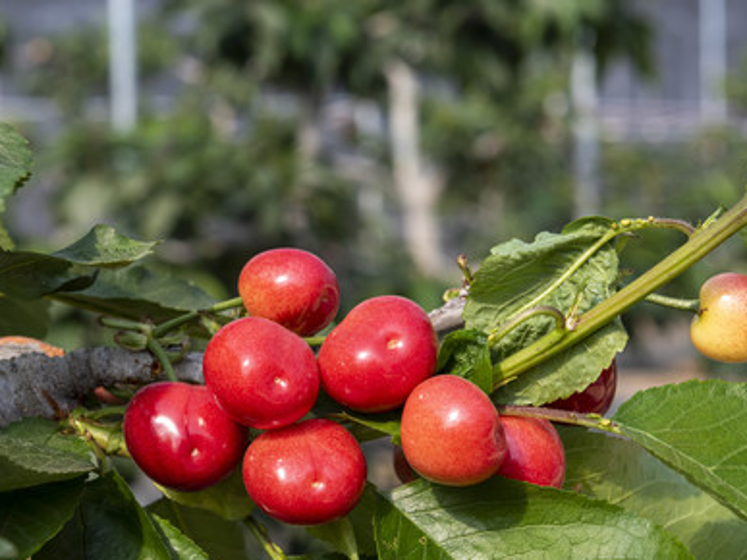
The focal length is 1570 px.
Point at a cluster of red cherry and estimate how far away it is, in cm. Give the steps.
Pixel: (352, 377)
Opposite edges: (139, 392), (607, 400)
Size in the image = sqrt((607 - 139)**2 + (400 - 392)**2) = 468 px
Real size ~ 9.1 cm
Distance = focal length * real size / size in the image = 1570 * 9.1 / 468 = 30.5 cm
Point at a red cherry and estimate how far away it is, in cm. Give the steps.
Pixel: (305, 472)
Opposite edges: (242, 474), (365, 470)
Size in the image = sqrt((365 - 242)**2 + (474 - 470)**2) = 123 px
Real size ~ 2.4 cm
Distance = focal length * real size / size in the image = 1570 * 2.4 / 123 = 30.6 cm
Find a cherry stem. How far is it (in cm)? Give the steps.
Pixel: (560, 416)
Opposite edges: (498, 408), (620, 429)
Size in the image = sqrt((620 - 498)**2 + (429 - 408)**2) = 124 px
Real size ~ 2.4 cm
Distance = focal length * real size / size in the image = 1570 * 2.4 / 124 = 30.4 cm
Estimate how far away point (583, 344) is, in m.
0.31
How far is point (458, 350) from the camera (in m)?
0.31
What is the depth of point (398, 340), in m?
0.30
